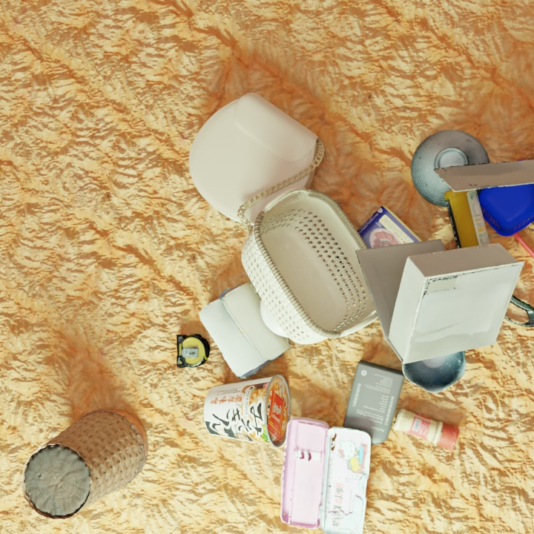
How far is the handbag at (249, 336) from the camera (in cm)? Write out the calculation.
Opposite edges: (221, 294), (267, 363)
Real size parallel to the image plane ≈ 14.7 cm
Size in pixels = sqrt((267 - 221)^2 + (363 - 294)^2) = 83 px
Focal length ≈ 680 px
Depth = focal length * real size / size in pixels = 680 * 14.7 / 83 = 120.4 cm
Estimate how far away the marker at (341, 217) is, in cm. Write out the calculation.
Opposite edges: (337, 202), (345, 268)
Real size parallel to the image plane ≈ 11.9 cm
Size in pixels = sqrt((345 - 337)^2 + (268 - 202)^2) = 66 px
Depth = focal length * real size / size in pixels = 680 * 11.9 / 66 = 122.6 cm
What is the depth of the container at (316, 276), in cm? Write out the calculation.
Opposite edges: (281, 195), (339, 337)
Real size parallel to the image plane ≈ 25.3 cm
Size in pixels = sqrt((339 - 281)^2 + (337 - 195)^2) = 153 px
Depth = focal length * real size / size in pixels = 680 * 25.3 / 153 = 112.4 cm
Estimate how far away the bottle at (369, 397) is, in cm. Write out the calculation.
Opposite edges: (391, 368), (372, 444)
Real size parallel to the image plane ≈ 13.5 cm
Size in pixels = sqrt((391 - 372)^2 + (444 - 368)^2) = 78 px
Depth = focal length * real size / size in pixels = 680 * 13.5 / 78 = 117.7 cm
